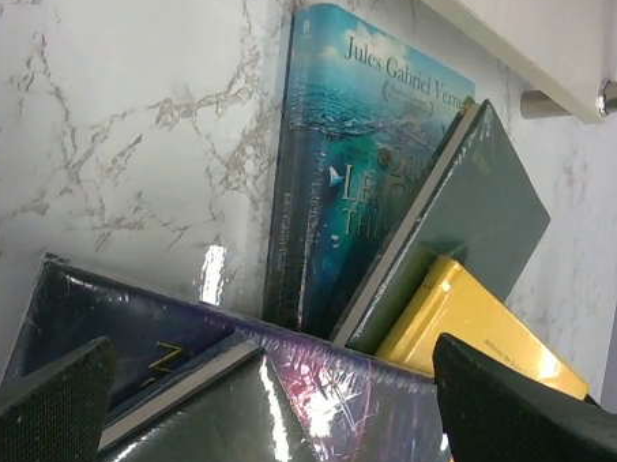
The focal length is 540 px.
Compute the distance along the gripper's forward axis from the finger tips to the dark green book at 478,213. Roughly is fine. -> 14cm.
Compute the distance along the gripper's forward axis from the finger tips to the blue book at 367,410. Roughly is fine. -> 3cm.
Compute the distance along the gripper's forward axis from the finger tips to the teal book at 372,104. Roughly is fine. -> 18cm.
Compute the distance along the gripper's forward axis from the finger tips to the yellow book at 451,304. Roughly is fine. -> 9cm.
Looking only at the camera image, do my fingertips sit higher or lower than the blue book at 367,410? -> Higher.
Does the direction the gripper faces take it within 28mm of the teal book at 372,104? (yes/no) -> No.
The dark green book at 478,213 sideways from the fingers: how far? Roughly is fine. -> Right: 12cm.
